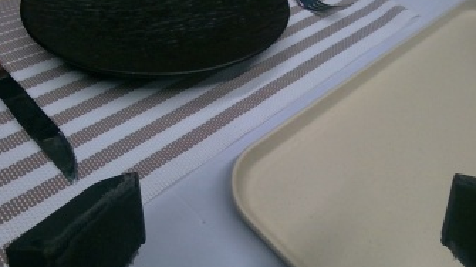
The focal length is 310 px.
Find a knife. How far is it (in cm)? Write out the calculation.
Location: (43, 131)
Edges: (10, 109), (27, 94)
Size in pixels = √((27 - 10)² + (109 - 94)²) = 23 px
Real size ≈ 1.4 cm
Distance from the camera = focal length × real size / size in pixels = 310 × 1.4 / 23 = 18.9 cm
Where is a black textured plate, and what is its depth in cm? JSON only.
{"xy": [138, 34], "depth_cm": 24.3}
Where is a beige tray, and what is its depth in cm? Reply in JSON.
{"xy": [452, 110], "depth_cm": 24.2}
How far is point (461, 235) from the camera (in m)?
0.082
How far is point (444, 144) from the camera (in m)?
0.219
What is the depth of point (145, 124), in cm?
20.3
